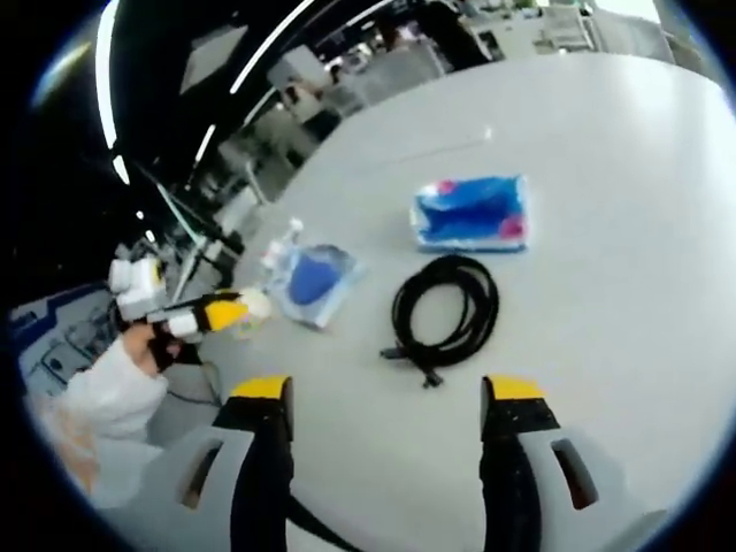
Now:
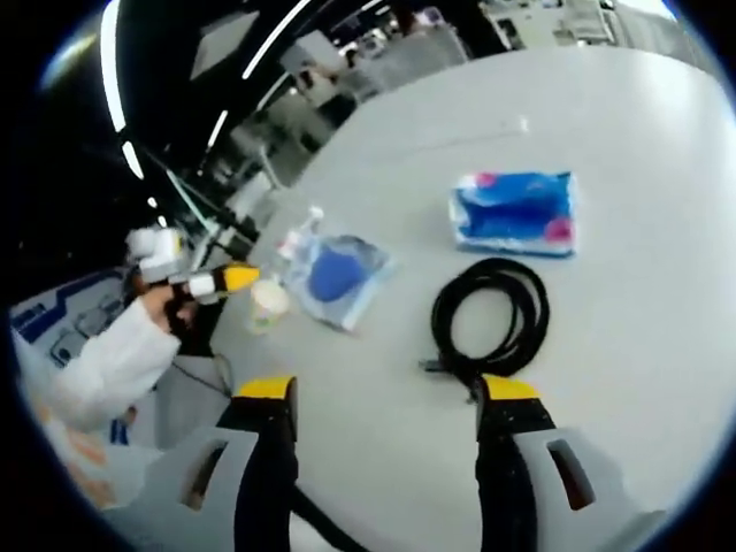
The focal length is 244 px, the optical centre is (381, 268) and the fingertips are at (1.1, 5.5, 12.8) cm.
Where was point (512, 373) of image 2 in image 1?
[465, 358]
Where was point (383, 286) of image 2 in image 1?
[352, 288]
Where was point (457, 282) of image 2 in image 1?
[416, 280]
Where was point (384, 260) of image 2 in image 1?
[353, 265]
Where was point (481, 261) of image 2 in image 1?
[437, 259]
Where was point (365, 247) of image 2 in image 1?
[338, 254]
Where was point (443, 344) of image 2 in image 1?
[402, 335]
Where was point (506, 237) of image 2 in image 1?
[463, 237]
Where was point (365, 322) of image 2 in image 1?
[337, 320]
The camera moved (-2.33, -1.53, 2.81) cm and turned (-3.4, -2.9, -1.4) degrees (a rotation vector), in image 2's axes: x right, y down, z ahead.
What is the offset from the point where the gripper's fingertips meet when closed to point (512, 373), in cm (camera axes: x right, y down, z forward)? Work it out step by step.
Match in image 1: (465, 358)
Lens distortion: too large to triangulate
Depth: about 15.5 cm
Right of the camera: about 10.0 cm
Down from the camera: about 8.0 cm
Offset = (right, down, depth) - fingertips = (10.0, 8.0, 15.5) - (1.1, 5.5, 12.8) = (8.9, 2.5, 2.7) cm
Between the fingers? no
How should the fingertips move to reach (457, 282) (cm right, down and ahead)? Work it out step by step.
Match in image 1: (416, 280)
Lens distortion: too large to triangulate
Depth: about 22.1 cm
Right of the camera: about 7.1 cm
Down from the camera: about 1.3 cm
Offset = (right, down, depth) - fingertips = (7.1, 1.3, 22.1) - (1.1, 5.5, 12.8) = (6.0, -4.2, 9.3) cm
Between the fingers? no
